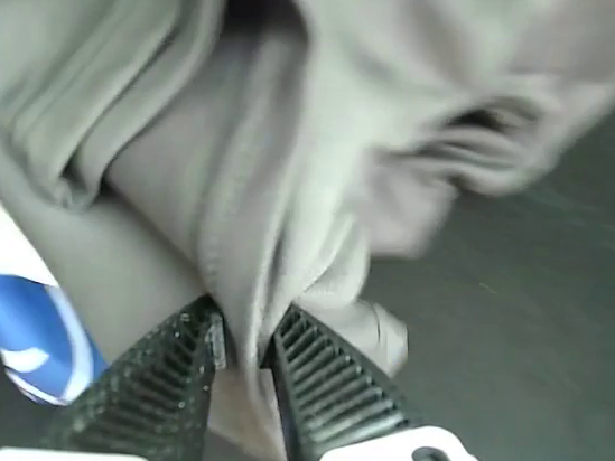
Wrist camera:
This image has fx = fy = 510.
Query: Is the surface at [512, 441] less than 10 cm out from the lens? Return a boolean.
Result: false
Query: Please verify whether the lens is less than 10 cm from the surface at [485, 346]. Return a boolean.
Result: false
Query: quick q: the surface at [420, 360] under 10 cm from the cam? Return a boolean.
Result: false
